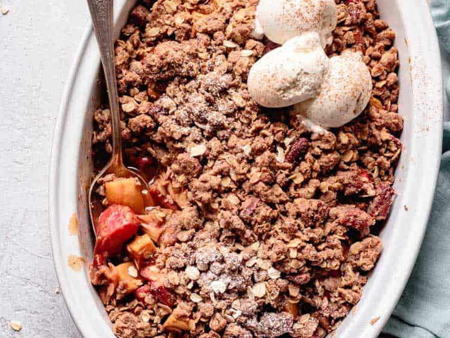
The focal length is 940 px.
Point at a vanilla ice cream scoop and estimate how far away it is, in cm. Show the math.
Location: (296, 10)
Edge pixels: (256, 10), (335, 9)
Apparent size = √((335 − 256)² + (10 − 9)²) = 79 px
True size ≈ 4.9 cm
Depth = focal length × true size / apparent size = 940 × 4.9 / 79 = 58.3 cm
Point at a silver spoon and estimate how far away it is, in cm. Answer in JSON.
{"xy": [104, 38], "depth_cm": 59.7}
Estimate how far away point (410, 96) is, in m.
0.604
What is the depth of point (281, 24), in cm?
58.6
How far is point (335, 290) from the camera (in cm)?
60.4
